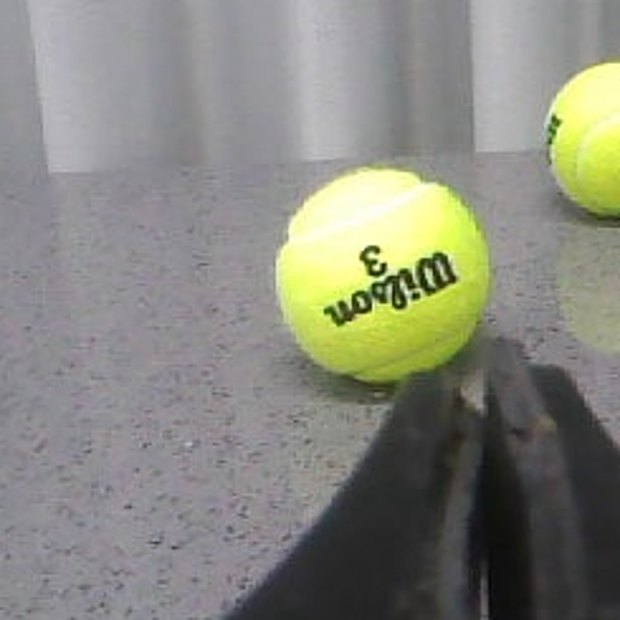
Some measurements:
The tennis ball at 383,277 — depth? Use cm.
Approximately 37.2 cm

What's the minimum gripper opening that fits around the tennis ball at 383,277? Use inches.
Approximately 2.6 in

